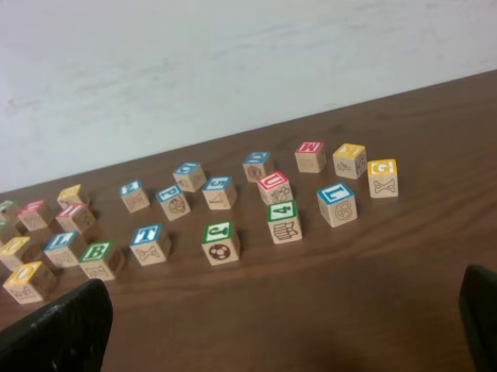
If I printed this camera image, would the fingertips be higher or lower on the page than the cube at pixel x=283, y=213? lower
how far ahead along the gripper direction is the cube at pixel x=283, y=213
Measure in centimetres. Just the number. 23.1
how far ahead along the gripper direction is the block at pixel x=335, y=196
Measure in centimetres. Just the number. 24.1
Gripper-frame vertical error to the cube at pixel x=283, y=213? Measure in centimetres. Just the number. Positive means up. -10.4
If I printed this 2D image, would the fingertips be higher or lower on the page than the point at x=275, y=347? higher
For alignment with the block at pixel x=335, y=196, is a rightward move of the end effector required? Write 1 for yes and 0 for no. 1
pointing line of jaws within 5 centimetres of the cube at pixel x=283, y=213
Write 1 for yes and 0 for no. 0
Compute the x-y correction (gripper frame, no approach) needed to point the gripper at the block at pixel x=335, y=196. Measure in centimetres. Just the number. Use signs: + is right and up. 5.8, -9.0
